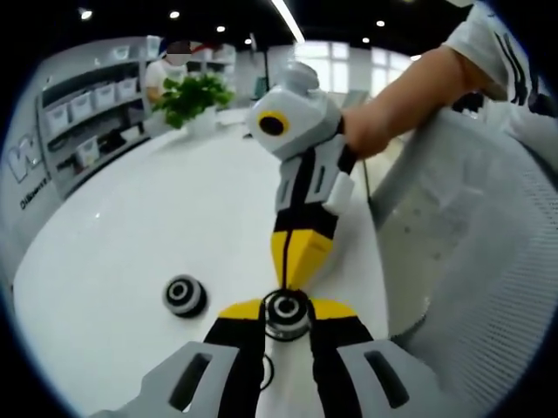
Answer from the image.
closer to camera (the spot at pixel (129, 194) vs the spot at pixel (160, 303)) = spot at pixel (160, 303)
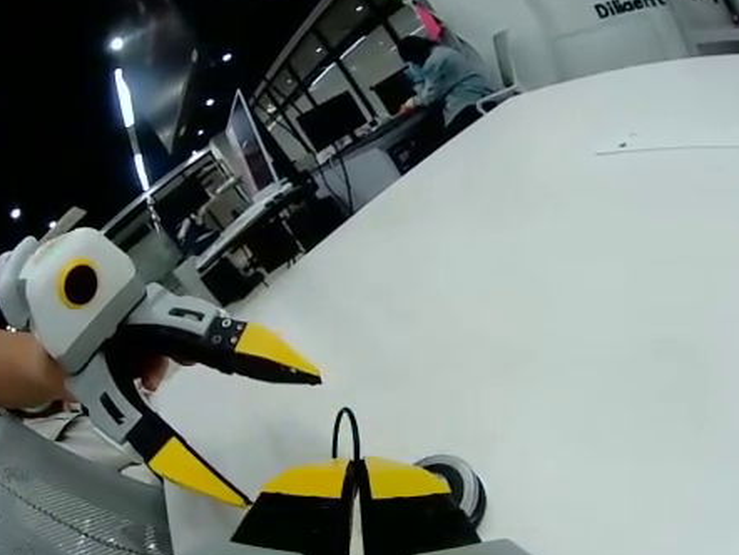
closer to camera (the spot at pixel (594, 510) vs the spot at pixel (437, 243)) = spot at pixel (594, 510)
